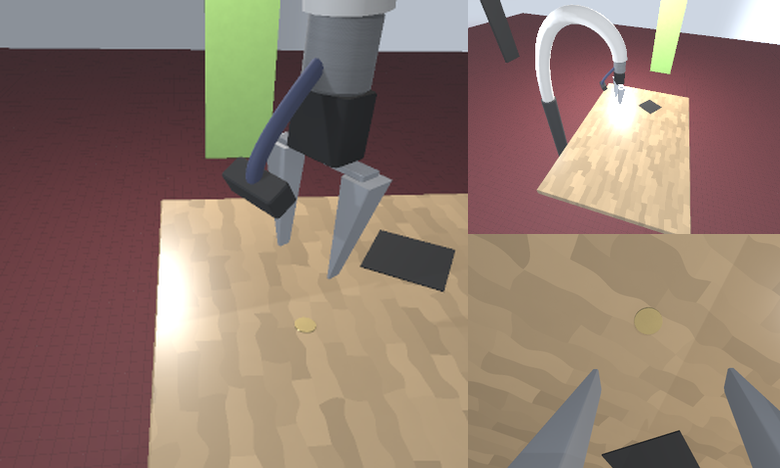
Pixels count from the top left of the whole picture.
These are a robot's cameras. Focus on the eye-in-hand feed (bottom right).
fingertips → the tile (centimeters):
23
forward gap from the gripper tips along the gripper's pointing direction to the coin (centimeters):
9
